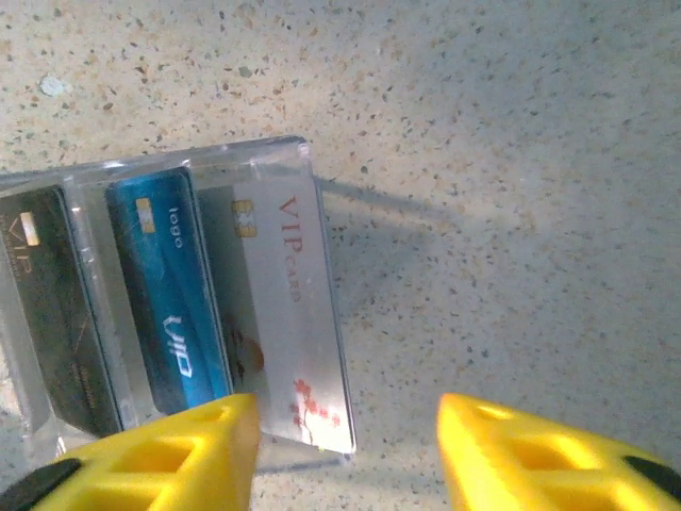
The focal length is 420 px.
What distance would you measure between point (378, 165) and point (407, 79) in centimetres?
3.9

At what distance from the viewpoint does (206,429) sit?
7.3 cm

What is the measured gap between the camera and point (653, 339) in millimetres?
230

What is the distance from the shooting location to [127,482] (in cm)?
5.8

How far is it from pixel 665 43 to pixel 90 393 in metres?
0.292

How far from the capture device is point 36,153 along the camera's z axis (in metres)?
0.157

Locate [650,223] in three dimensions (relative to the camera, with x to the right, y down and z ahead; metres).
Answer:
(0.163, -0.019, 0.217)

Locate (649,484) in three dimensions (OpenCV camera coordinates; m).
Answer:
(0.041, 0.030, 0.055)

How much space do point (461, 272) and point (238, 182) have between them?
0.392ft

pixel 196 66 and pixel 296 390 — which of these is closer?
pixel 296 390

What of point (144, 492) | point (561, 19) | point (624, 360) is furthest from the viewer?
point (624, 360)

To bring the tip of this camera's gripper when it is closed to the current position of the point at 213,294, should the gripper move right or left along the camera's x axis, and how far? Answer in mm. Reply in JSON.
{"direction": "left", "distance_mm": 38}

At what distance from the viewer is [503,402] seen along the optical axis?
0.217 meters

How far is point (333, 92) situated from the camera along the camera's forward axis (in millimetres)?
175

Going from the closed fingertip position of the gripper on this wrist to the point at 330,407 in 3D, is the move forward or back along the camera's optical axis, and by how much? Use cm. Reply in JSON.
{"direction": "forward", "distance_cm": 3.3}

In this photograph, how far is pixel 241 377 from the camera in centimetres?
14.2

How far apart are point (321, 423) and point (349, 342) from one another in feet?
0.220

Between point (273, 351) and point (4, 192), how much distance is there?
0.337ft

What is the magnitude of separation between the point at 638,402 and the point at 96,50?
12.54 inches

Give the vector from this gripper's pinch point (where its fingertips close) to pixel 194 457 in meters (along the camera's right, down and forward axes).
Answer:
(-0.024, -0.004, -0.029)

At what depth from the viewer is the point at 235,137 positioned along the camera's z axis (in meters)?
0.170

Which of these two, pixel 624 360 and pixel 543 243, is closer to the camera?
pixel 543 243

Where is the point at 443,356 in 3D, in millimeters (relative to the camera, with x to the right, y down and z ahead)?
(50, 48, 206)

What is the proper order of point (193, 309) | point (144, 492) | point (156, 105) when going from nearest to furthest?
point (144, 492), point (193, 309), point (156, 105)

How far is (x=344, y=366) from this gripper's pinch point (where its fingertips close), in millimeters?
28

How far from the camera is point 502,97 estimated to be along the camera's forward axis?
190mm
